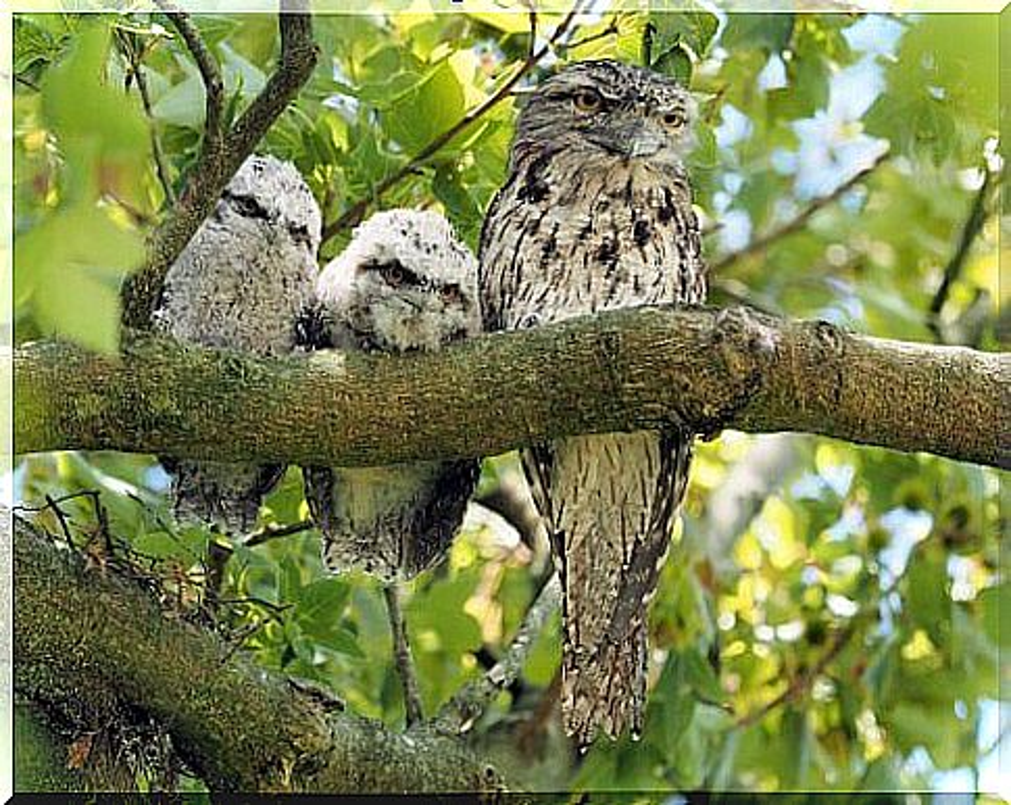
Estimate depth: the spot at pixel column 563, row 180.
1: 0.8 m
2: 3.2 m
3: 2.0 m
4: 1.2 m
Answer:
3
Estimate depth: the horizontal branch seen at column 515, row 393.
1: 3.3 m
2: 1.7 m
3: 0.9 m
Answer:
2
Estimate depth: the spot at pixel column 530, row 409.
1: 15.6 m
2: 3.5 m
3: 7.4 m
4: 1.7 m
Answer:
4
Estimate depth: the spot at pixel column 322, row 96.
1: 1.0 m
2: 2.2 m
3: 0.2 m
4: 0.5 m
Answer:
2
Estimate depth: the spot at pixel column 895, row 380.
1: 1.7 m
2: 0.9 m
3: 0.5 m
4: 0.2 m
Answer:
1
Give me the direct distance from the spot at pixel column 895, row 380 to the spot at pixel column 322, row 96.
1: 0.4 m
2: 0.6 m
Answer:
2
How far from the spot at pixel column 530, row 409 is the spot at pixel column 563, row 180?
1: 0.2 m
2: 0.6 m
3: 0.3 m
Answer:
3
